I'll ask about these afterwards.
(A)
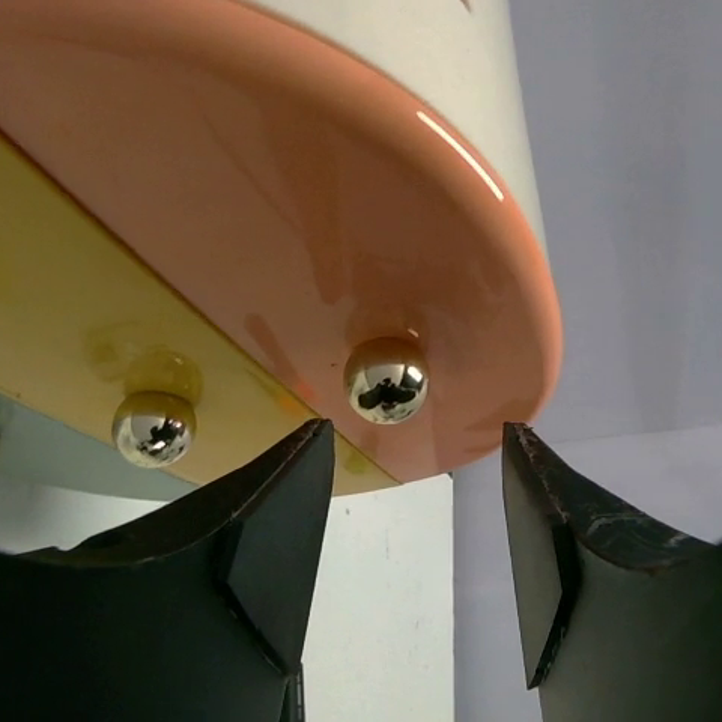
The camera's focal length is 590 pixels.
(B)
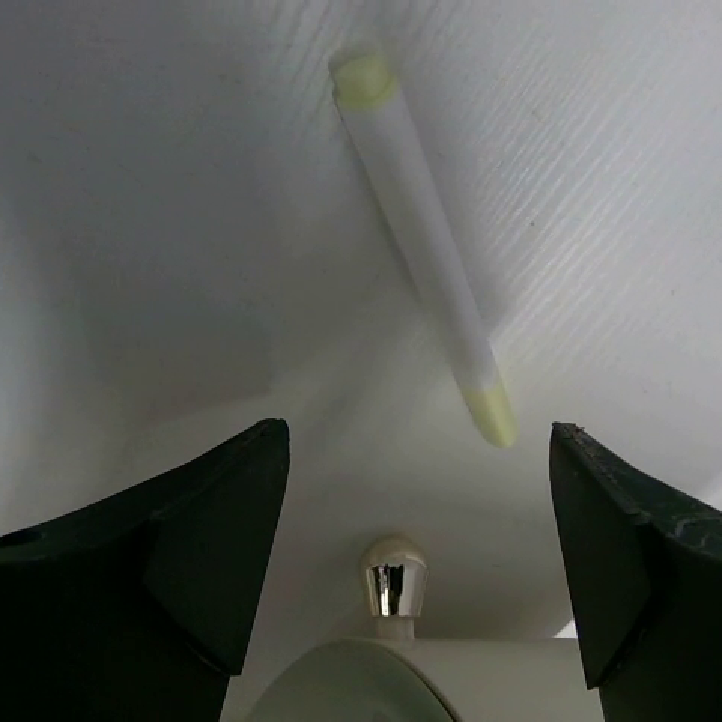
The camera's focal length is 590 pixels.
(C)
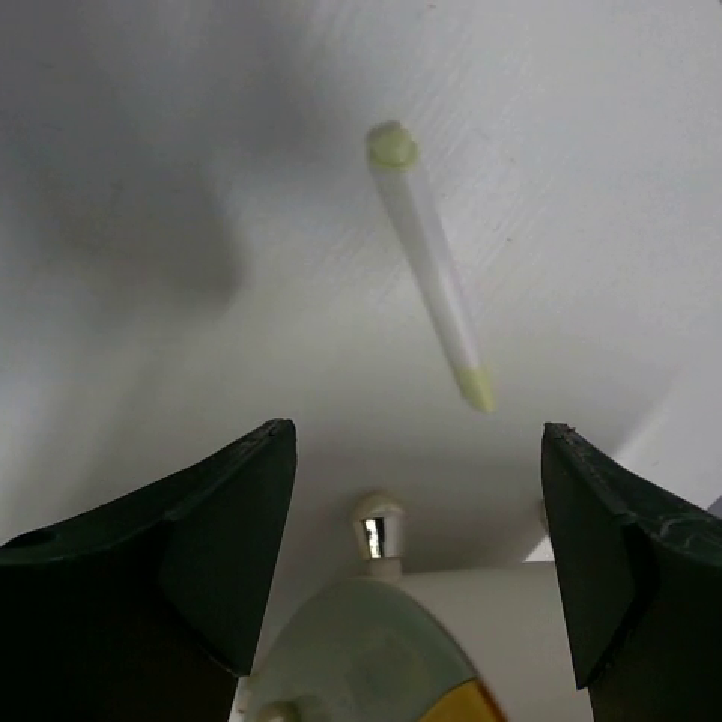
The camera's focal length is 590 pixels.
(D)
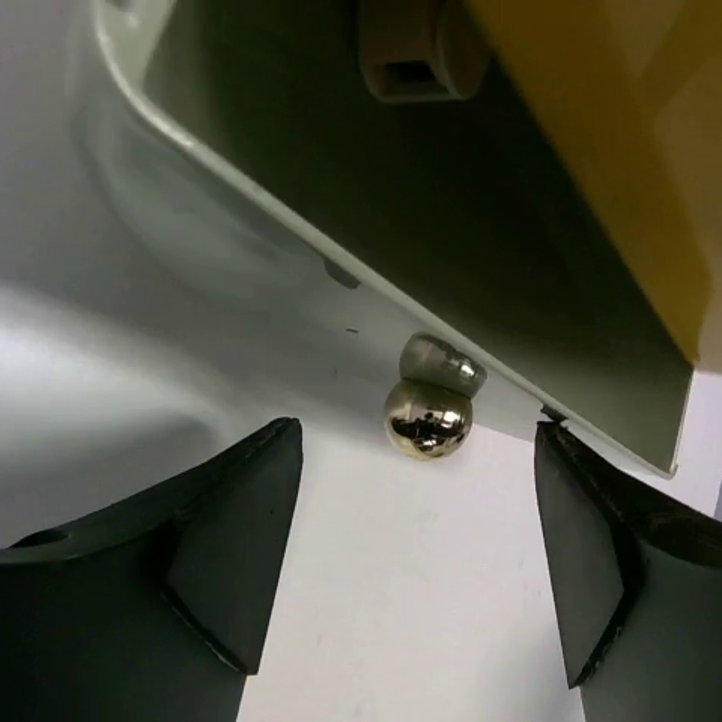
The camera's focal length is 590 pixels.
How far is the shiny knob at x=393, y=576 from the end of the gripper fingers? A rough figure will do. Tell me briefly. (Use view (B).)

Around 3 inches to the shiny knob at x=393, y=576.

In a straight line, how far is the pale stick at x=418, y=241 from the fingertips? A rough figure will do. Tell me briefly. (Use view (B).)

Around 2 inches to the pale stick at x=418, y=241.

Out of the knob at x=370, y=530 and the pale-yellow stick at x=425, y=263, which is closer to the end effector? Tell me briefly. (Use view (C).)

Closer one's the pale-yellow stick.

